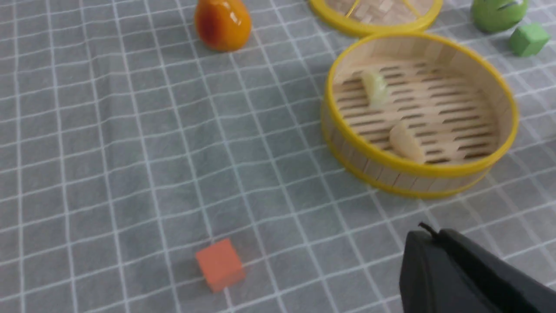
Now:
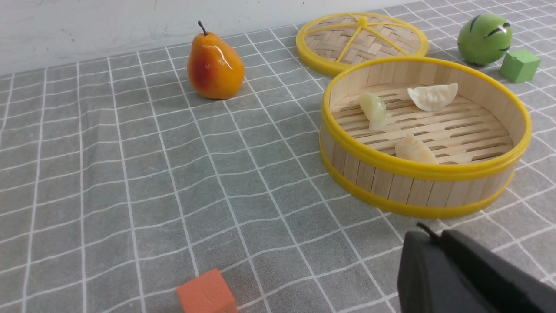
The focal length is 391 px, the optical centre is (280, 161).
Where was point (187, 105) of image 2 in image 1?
[194, 55]
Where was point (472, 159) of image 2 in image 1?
[459, 148]
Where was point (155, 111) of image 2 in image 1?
[163, 60]
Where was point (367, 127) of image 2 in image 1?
[366, 104]
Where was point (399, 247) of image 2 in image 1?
[380, 222]
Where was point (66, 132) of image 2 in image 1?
[79, 78]
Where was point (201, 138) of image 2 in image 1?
[209, 98]
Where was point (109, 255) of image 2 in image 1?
[133, 213]
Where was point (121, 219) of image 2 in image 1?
[142, 178]
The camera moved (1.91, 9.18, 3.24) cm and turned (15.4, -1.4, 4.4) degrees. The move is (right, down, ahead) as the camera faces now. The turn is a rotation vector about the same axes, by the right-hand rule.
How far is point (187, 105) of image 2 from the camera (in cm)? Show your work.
Match in image 1: (194, 55)
Lens distortion: small
Without the rotation = (194, 55) rotated by (-15.4, 1.4, -4.4) degrees = (203, 169)
Parallax in y = 169 - 105 = 64 px
Pixels from centre = 169 - 161 = 8 px
Depth = (focal length * move down - pixels from centre * move ahead) / parallax = (391 * 9.18 - 8 * 3.24) / 64 = (3589.38 - 25.92) / 64 = 3563.46 / 64 = 55.7 cm
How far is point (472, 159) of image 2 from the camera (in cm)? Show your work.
Match in image 1: (459, 148)
Lens distortion: small
Without the rotation = (459, 148) rotated by (-15.4, 1.4, -4.4) degrees = (478, 240)
Parallax in y = 240 - 159 = 81 px
Pixels from centre = 240 - 161 = 79 px
Depth = (focal length * move down - pixels from centre * move ahead) / parallax = (391 * 9.18 - 79 * 3.24) / 81 = (3589.38 - 255.96) / 81 = 3333.42 / 81 = 41.2 cm
